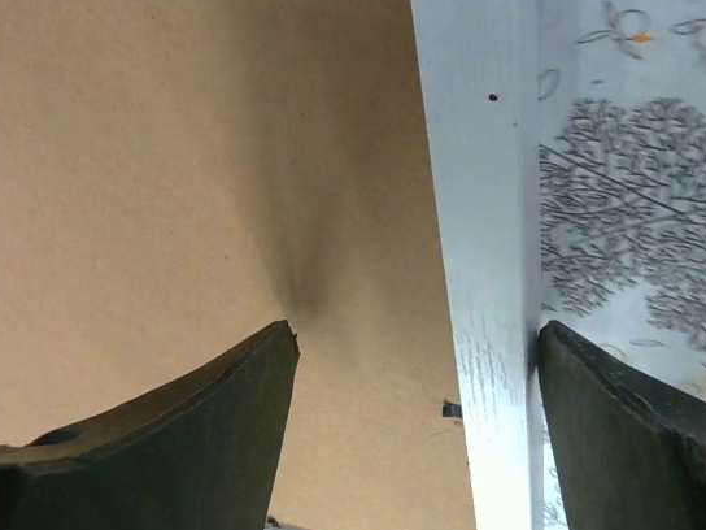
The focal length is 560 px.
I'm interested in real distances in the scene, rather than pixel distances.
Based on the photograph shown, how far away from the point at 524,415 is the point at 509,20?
0.099 metres

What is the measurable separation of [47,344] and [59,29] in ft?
0.407

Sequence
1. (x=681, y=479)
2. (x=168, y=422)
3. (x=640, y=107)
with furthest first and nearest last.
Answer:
(x=640, y=107) > (x=168, y=422) > (x=681, y=479)

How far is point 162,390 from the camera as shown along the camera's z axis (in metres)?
0.103

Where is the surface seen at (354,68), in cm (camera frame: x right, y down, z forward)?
(0.1, -4.4, 12.7)

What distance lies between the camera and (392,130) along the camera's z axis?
131mm

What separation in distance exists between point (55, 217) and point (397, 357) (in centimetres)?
11.6

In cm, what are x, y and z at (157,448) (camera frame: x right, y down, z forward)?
(-2.5, 2.4, 7.7)

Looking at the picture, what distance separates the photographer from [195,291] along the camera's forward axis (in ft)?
0.593

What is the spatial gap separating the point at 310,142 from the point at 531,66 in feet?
0.182

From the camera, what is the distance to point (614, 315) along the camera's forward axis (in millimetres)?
141

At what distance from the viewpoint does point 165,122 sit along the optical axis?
153 mm

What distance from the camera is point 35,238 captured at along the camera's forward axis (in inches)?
7.67

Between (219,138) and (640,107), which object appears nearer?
(640,107)

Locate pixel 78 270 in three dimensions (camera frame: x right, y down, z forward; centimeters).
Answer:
(-9.0, 0.2, 19.5)

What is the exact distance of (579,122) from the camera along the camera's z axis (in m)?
0.118

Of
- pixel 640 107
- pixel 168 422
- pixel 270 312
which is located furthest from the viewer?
pixel 270 312

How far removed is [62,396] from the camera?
0.240 metres

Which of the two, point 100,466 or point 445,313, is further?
point 445,313

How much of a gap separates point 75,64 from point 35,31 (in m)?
0.013

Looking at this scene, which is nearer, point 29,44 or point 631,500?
point 631,500

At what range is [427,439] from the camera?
18.0 cm

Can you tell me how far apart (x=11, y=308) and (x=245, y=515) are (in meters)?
0.155
